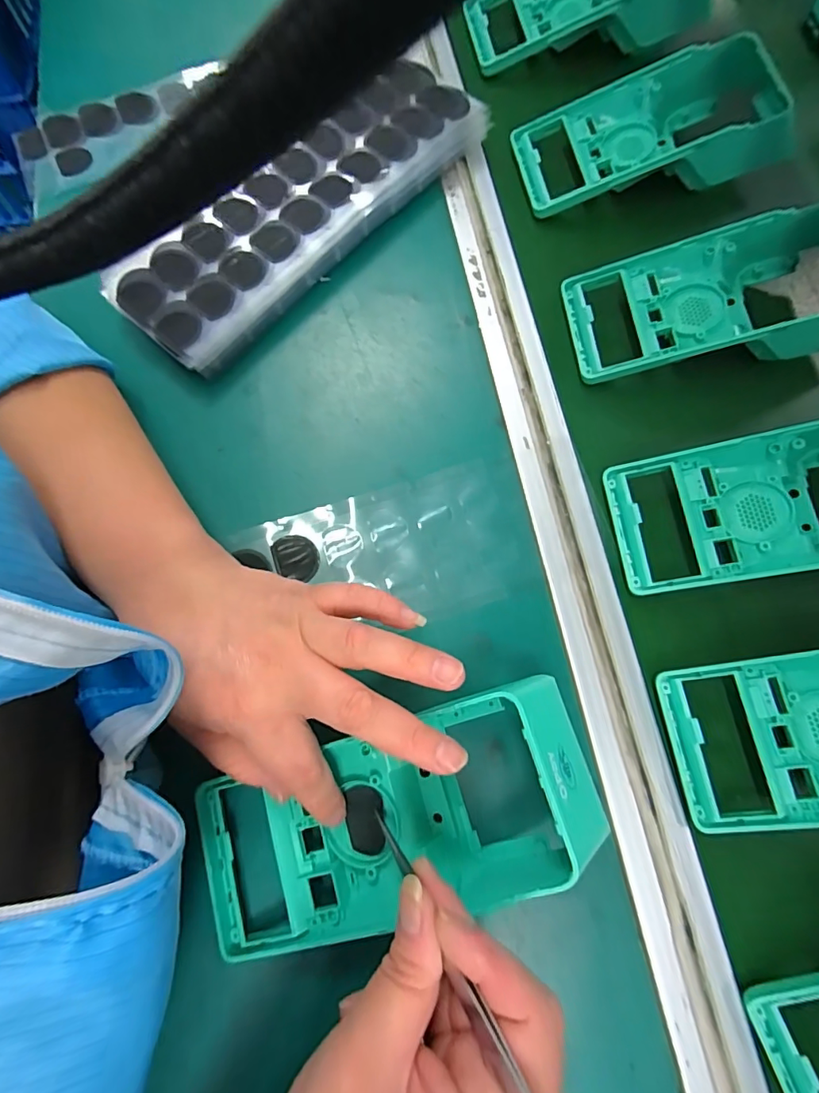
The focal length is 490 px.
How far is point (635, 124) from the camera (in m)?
0.325
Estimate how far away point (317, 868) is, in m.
0.210
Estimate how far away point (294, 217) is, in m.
0.328
